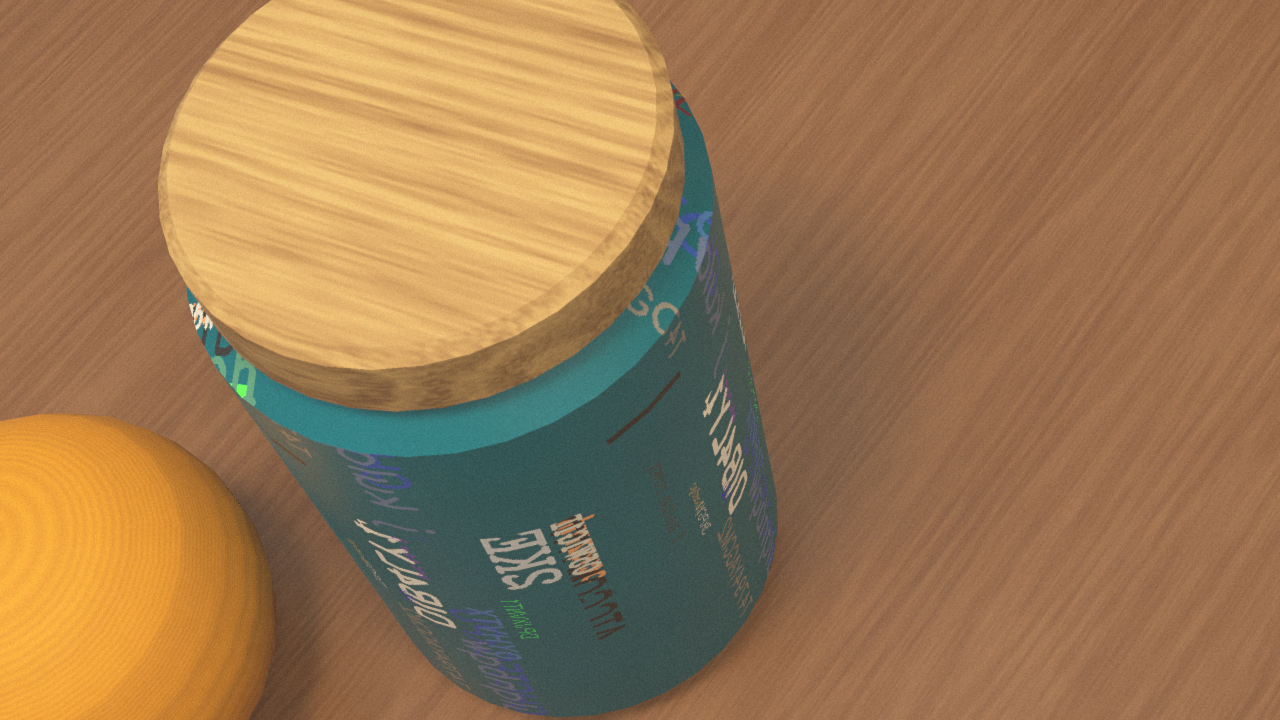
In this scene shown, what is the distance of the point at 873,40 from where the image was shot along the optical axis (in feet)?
1.321

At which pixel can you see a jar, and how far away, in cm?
(486, 329), 22.3 cm

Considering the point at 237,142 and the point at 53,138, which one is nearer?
the point at 237,142

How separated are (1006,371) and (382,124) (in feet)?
0.527

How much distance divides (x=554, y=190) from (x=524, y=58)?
23 mm

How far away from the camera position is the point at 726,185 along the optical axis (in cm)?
38.9

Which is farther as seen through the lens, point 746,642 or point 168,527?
point 746,642

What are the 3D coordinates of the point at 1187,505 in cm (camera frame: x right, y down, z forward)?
(10.2, 2.7, 33.7)

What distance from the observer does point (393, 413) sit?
0.237 m

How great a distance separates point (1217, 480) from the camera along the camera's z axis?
339 millimetres

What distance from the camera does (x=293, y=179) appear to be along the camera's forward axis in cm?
23.9

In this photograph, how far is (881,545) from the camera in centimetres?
34.3

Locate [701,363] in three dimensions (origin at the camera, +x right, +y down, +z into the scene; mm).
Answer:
(9, 1, 259)

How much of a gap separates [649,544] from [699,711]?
2.52 inches

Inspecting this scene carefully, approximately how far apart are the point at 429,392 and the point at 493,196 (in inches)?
1.04

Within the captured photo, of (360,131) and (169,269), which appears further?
(169,269)

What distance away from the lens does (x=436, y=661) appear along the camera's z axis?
32.8cm

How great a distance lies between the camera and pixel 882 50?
15.78 inches
